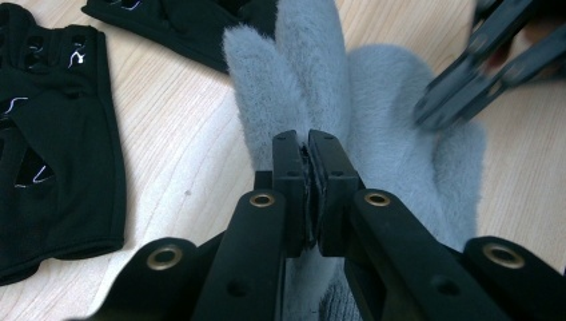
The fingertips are nine centimetres off the tabletop.
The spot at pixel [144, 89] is zero centimetres above the tabletop.
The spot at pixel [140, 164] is zero centimetres above the tabletop.
